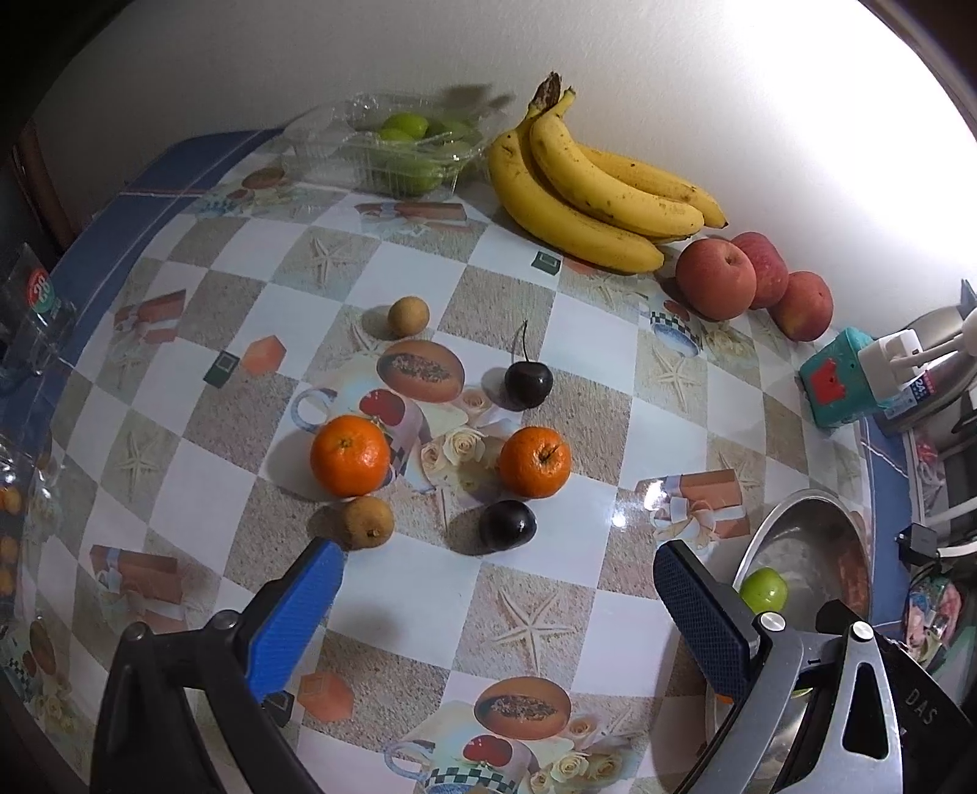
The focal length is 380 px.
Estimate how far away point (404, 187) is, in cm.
26.6
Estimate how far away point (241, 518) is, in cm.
16.9
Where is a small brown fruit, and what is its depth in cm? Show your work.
Position in the image: (367, 517)
Endpoints: (361, 496), (377, 546)
Size in pixels = sqrt((377 - 361)^2 + (546 - 496)^2) = 52 px
Actual size: about 2.4 cm
Depth = focal length * actual size / size in pixels = 380 * 2.4 / 52 = 17.5 cm
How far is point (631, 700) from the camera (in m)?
0.168
